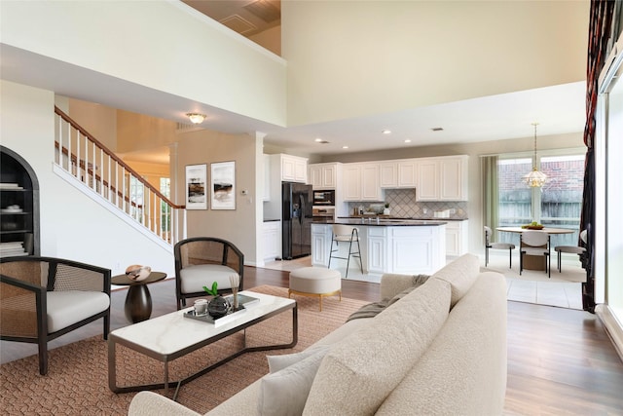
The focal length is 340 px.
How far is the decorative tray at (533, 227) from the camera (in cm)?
590.2
